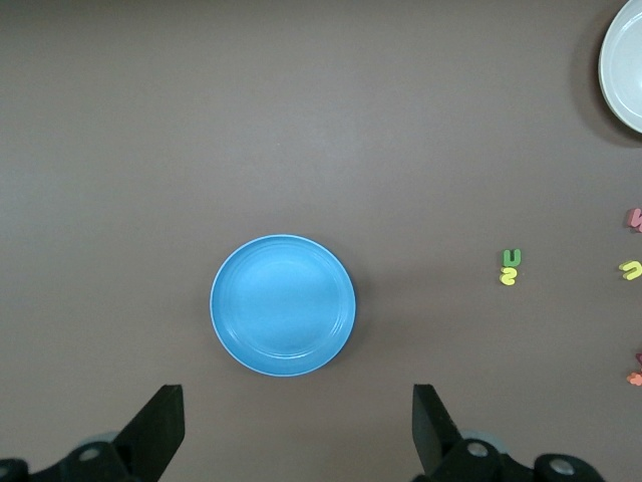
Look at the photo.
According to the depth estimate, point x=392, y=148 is 528 millimeters from the camera.
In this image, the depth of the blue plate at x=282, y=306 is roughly 547 millimeters.
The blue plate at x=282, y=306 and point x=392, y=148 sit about 266 millimeters from each other.
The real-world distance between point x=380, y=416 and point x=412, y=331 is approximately 135 millimeters.
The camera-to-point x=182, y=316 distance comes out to 556 millimeters.
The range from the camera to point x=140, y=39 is 517 millimeters.
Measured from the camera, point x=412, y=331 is 554 millimeters away.
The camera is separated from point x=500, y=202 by 534 millimeters.
